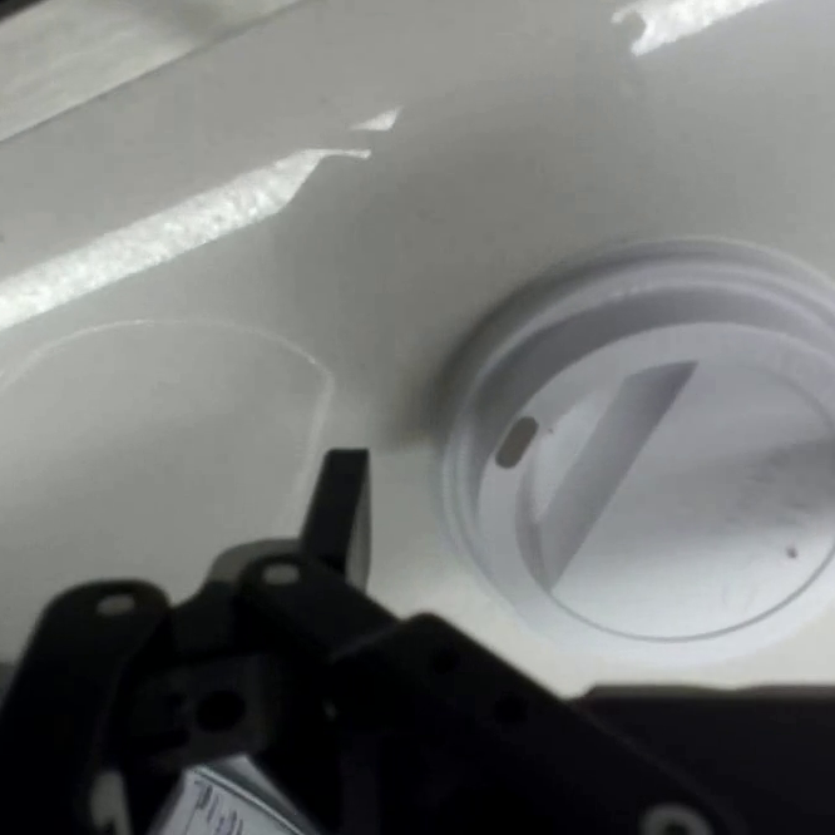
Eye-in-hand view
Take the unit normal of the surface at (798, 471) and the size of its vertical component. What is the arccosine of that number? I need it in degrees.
~2 degrees
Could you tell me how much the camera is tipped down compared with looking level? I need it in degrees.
~61 degrees
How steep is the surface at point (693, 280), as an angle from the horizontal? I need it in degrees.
~63 degrees
